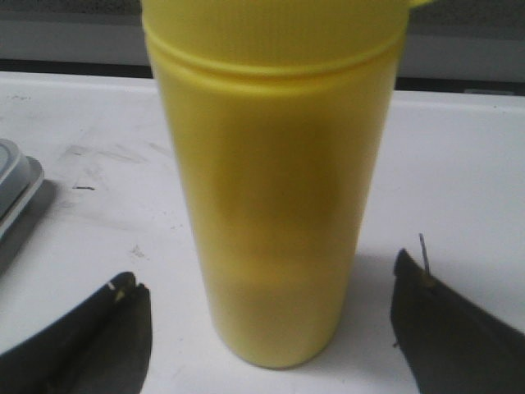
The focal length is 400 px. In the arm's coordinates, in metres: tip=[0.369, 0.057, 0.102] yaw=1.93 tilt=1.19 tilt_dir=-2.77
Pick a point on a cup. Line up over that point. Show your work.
Cup: pixel (276, 86)
Where the gripper would land: below the picture
Gap right in the picture ~ 0.003 m
Gap up in the picture ~ 0.010 m
Picture right, in the arm's axes = (cos(yaw), sin(yaw)) = (cos(1.93), sin(1.93)) = (-0.352, 0.936)
Picture up, in the arm's axes = (-sin(yaw), cos(yaw)) = (-0.936, -0.352)
Move = gap right * picture right + gap up * picture up = 0.003 * (-0.352, 0.936) + 0.010 * (-0.936, -0.352) = (-0.010, -0.001) m
Goal = tip + move = (0.369, 0.057) + (-0.010, -0.001) = (0.359, 0.056) m
Length of the move = sqrt((-0.010)**2 + (-0.001)**2) = 0.010 m
Lined up before the move (within 0.02 m)? 0.010 < 0.02, so yes
